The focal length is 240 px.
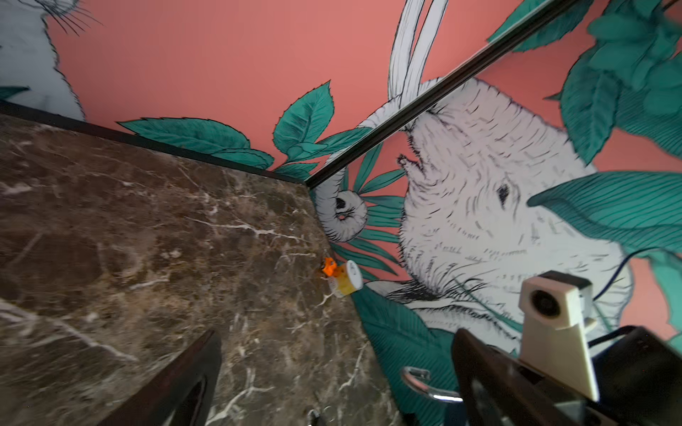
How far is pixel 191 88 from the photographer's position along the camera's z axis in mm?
381

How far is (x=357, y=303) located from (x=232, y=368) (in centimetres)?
50.0

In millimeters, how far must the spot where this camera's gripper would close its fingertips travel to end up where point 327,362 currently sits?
470

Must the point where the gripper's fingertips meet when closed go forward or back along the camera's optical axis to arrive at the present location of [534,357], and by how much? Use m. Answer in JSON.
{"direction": "forward", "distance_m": 0.120}

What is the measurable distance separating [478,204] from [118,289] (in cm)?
73.6

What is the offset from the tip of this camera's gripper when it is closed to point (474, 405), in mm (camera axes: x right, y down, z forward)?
(49, 12, -13)

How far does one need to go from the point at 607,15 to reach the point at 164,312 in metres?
1.02

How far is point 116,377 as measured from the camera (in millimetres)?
238

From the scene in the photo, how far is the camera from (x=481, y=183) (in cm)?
63.8

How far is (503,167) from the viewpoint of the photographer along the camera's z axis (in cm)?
61.8

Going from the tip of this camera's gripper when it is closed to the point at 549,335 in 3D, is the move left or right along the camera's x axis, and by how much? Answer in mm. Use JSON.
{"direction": "right", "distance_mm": 184}

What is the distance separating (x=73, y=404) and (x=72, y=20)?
0.36 m

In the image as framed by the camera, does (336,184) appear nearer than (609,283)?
No

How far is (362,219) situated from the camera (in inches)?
30.88

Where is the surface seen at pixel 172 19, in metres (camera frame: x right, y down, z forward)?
(-0.199, -0.215, 0.295)

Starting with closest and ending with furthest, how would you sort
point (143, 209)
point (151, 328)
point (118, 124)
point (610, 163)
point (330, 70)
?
point (151, 328) → point (143, 209) → point (118, 124) → point (330, 70) → point (610, 163)

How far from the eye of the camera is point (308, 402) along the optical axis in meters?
0.41

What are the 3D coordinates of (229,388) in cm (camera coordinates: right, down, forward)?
(-13.8, 22.8, 31.9)

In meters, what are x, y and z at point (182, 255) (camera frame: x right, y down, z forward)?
(-0.221, 0.068, 0.350)

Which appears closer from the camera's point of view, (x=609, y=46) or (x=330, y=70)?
(x=330, y=70)

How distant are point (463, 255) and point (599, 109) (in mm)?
425

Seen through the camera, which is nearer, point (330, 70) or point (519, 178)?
point (330, 70)

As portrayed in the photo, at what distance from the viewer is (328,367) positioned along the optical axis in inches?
19.31

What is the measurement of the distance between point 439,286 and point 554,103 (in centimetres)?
51.0

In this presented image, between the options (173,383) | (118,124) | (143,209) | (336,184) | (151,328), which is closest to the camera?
(173,383)

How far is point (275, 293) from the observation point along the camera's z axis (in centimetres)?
46.4

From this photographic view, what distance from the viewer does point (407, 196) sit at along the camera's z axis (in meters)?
0.72
